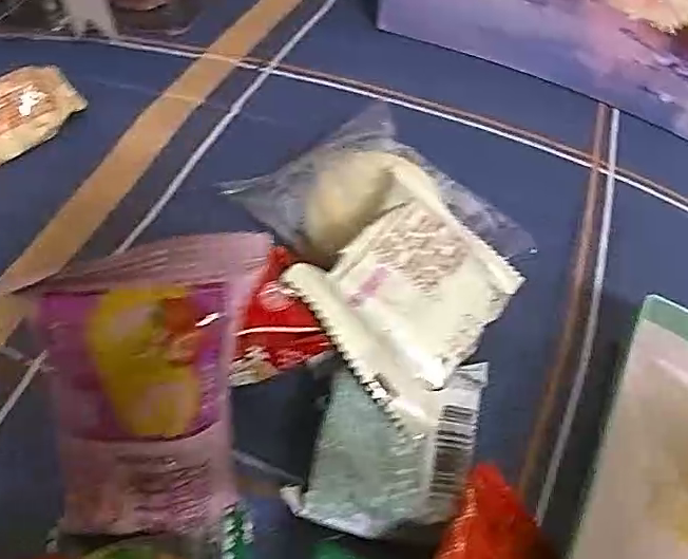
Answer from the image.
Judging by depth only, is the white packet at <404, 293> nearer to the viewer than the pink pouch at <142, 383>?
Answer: no
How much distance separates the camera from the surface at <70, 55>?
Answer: About 38.7 cm from the camera.
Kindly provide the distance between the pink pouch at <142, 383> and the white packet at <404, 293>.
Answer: Roughly 9.1 cm in a straight line.
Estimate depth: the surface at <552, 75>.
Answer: About 38.5 cm from the camera.
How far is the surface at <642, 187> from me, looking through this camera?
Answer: Somewhere near 33.3 cm.
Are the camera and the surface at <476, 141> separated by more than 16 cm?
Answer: yes
